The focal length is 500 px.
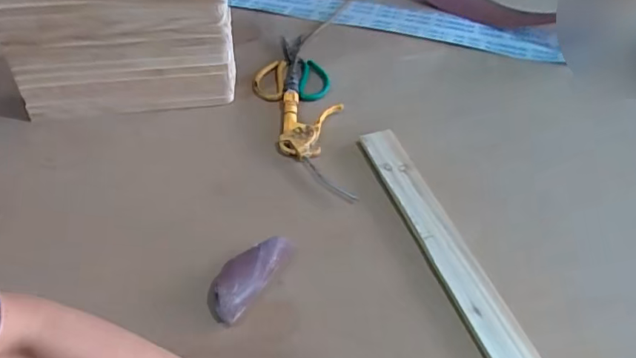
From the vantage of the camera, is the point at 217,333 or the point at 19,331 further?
the point at 217,333

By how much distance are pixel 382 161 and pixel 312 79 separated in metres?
0.235

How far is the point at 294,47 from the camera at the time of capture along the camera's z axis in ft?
3.061

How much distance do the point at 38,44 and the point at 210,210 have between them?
315mm

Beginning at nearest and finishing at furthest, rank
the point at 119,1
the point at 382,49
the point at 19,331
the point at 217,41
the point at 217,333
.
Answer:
the point at 19,331 → the point at 217,333 → the point at 119,1 → the point at 217,41 → the point at 382,49

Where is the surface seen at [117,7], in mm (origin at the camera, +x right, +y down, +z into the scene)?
(-261, -223, 652)

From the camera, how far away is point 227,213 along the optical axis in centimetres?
69.5

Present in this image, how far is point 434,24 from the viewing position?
3.338ft

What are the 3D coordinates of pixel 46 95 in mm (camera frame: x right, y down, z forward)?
(-393, -121, 718)

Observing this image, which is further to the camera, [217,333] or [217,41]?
[217,41]

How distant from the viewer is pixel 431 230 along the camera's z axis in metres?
0.636

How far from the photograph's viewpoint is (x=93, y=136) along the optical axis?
754mm

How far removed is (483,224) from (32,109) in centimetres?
66.7

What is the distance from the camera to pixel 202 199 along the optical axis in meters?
0.711

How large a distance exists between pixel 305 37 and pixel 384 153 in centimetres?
34.3

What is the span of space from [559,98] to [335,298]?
0.536 metres

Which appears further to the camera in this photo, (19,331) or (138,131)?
(138,131)

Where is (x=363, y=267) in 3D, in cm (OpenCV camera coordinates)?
(5.5, 10.8, 60.3)

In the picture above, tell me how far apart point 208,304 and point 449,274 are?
0.281 m

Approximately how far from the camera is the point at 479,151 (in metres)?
0.778

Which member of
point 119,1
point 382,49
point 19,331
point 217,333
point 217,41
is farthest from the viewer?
point 382,49

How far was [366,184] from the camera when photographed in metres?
0.695

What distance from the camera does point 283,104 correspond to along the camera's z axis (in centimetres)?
80.1
